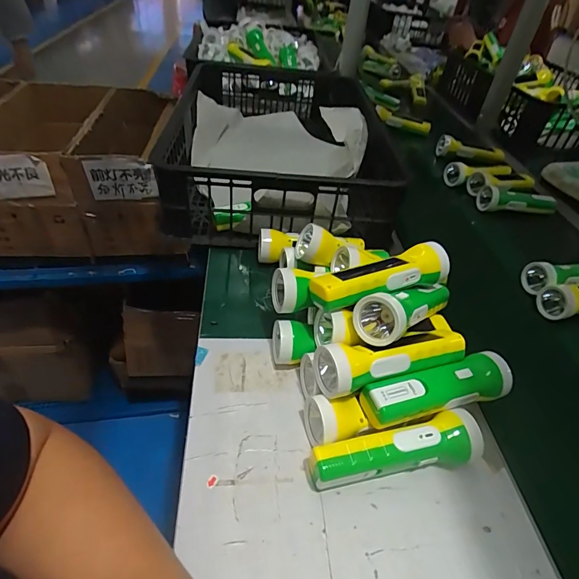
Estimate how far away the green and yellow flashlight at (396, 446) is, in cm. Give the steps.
Opposite edges: (309, 474), (481, 432)
Real size ≈ 17.5 cm
Apparent size = √((481 - 309)² + (474 - 432)²) = 177 px
Focal length ≈ 400 px
Distance from the camera = focal length × real size / apparent size = 400 × 17.5 / 177 = 39.5 cm
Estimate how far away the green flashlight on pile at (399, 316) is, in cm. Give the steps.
Opposite edges: (352, 316), (448, 302)
Real size ≈ 10.9 cm
Apparent size = √((448 - 352)² + (316 - 302)²) = 97 px
Distance from the camera = focal length × real size / apparent size = 400 × 10.9 / 97 = 44.9 cm
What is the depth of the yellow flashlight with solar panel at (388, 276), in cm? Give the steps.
Opposite edges: (310, 294), (449, 259)
Real size ≈ 16.6 cm
Apparent size = √((449 - 310)² + (294 - 259)²) = 143 px
Distance from the camera = focal length × real size / apparent size = 400 × 16.6 / 143 = 46.4 cm
